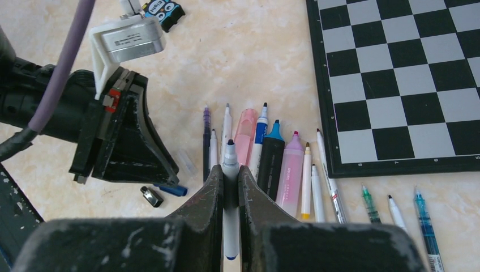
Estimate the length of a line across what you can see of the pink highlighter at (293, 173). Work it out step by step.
Physical size ≈ 2.3 cm
Endpoints: (281, 172), (301, 175)
Size in the image = √((301 − 281)² + (175 − 172)²) = 20 px
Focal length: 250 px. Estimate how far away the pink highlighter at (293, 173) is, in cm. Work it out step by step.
Depth = focal length × physical size ÷ size in the image = 250 × 2.3 ÷ 20 = 28.8 cm
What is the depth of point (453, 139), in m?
0.245
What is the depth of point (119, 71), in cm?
22.6
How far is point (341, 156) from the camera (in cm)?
26.6
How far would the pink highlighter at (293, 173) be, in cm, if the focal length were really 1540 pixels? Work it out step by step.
Depth = focal length × physical size ÷ size in the image = 1540 × 2.3 ÷ 20 = 177.1 cm
